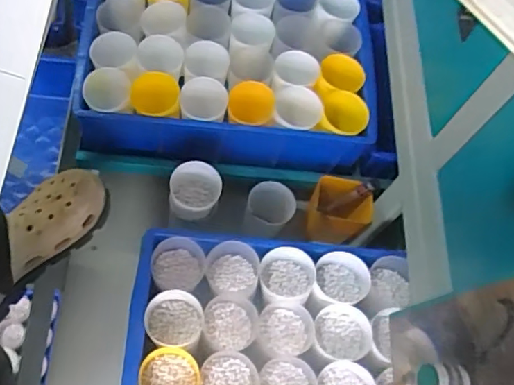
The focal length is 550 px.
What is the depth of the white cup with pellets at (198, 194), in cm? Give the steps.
Opposite edges: (195, 160), (195, 221)
Actual span ≈ 7.9 cm
Span in the image = 221 - 160 = 61 px
Depth = focal length * actual span / span in the image = 550 * 7.9 / 61 = 71.2 cm
